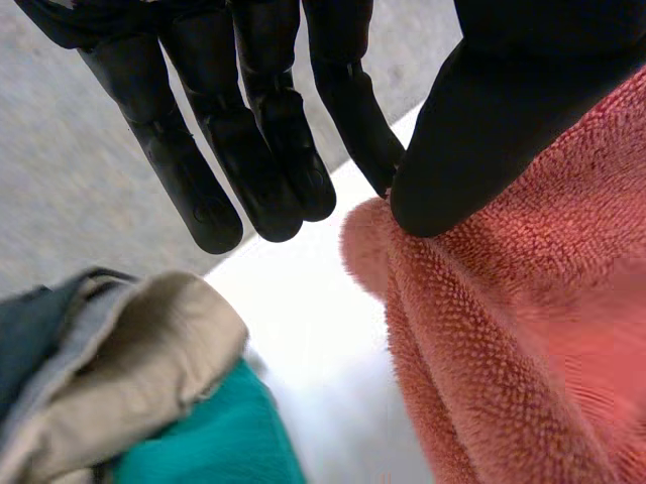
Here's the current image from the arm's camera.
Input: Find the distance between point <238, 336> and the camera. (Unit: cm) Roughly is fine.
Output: 29 cm
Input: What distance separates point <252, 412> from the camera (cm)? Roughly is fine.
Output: 25 cm
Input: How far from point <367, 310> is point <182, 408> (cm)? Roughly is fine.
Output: 15 cm
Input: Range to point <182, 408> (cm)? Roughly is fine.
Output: 26 cm
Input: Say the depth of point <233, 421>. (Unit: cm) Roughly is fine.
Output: 24 cm
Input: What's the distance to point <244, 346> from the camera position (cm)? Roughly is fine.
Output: 30 cm
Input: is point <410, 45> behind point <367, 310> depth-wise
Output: Yes
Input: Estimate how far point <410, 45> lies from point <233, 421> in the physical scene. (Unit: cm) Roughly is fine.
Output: 71 cm
